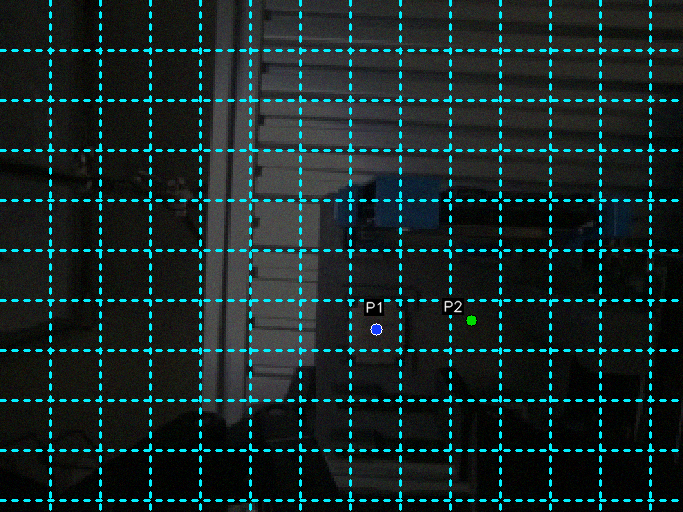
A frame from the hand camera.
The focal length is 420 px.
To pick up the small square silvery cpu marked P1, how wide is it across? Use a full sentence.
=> The breadth of the small square silvery cpu marked P1 is about 4.3 cm.
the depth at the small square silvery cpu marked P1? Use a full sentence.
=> From the lens, the small square silvery cpu marked P1 is about 31.3 cm away.
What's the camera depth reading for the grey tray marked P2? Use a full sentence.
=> The distance from the camera to the grey tray marked P2 comes out to 32.4 cm.
